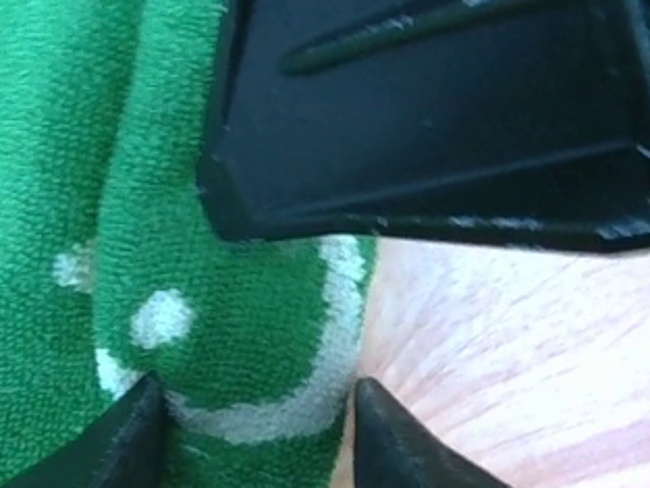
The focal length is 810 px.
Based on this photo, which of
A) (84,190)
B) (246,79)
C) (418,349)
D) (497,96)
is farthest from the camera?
(418,349)

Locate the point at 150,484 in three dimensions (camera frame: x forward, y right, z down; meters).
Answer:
(0.125, -0.028, 0.038)

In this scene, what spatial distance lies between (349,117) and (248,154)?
21 mm

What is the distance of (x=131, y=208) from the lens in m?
0.128

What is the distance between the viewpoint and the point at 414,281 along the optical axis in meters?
0.151

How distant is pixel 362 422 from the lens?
5.39 inches

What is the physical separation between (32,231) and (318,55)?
5.9 centimetres

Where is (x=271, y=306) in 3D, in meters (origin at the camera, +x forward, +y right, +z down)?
(0.132, -0.009, 0.010)

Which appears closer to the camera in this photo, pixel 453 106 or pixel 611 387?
pixel 453 106

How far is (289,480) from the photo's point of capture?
0.453 feet

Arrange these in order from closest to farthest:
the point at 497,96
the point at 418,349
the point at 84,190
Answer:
1. the point at 497,96
2. the point at 84,190
3. the point at 418,349

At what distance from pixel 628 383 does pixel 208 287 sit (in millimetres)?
80

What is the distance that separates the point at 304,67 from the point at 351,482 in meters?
0.085

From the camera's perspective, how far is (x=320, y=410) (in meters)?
0.138

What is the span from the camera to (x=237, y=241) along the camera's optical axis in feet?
0.407

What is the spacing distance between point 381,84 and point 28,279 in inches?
2.69

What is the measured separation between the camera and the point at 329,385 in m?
0.138

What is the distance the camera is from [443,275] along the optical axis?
15.1cm

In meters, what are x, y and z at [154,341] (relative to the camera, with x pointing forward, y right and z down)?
(0.130, -0.028, 0.016)

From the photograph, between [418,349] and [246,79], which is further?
[418,349]

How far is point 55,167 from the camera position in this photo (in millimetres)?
129
